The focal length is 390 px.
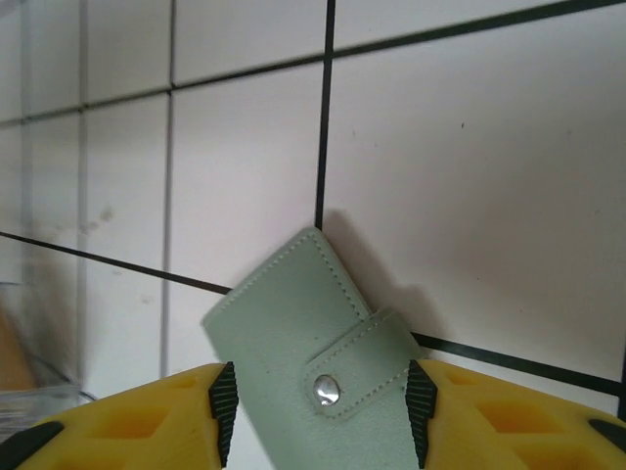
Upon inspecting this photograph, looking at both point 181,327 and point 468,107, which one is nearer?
point 468,107

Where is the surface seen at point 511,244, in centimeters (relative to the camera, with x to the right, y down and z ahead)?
(5.8, 0.2, 11.3)

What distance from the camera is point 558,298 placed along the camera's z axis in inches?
4.18

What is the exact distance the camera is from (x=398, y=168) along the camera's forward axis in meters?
0.132

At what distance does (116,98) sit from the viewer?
9.27 inches

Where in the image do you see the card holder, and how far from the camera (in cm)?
(294,313), 14.6 cm

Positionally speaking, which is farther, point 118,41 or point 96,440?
point 118,41

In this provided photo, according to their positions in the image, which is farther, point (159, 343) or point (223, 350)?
point (159, 343)

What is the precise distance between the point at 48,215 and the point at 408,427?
1.006ft

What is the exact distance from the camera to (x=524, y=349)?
11.2 centimetres

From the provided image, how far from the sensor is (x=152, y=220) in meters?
0.218

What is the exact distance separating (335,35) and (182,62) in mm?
94

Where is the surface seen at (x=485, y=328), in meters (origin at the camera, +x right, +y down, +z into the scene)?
(0.053, 0.027, 0.118)

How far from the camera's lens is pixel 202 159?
191 mm

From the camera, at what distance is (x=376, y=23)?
0.135 metres

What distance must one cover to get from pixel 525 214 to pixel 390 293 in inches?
1.95

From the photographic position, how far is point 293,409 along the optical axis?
0.145 metres

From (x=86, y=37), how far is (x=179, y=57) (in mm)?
107
